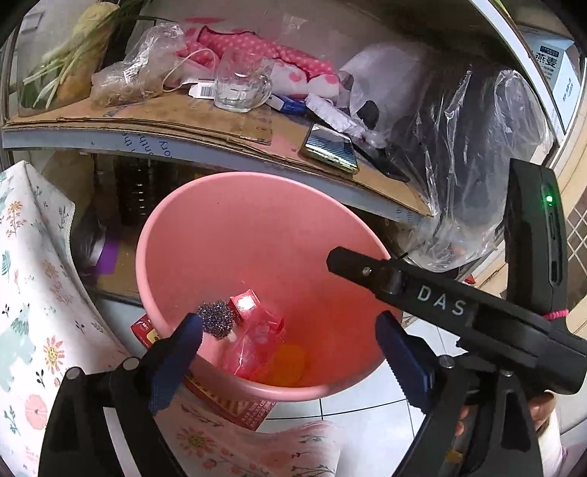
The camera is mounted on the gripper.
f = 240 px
point <431, 159> range from camera:
336 millimetres
nearer the camera, point <295, 278> or point <458, 376>:
point <458, 376>
closer: point <359, 118> or point <359, 173>:
point <359, 173>
spatial distance point <333, 140> to point <248, 96>:
140 millimetres
spatial distance point <359, 173> to point <295, 278>:
169 millimetres
